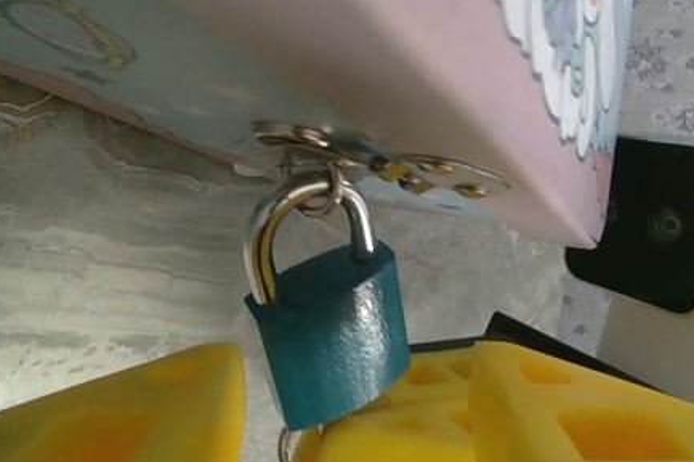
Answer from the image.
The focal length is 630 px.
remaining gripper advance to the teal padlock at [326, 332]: 9 mm
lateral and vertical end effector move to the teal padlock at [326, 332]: 5 mm to the left, then 1 mm up
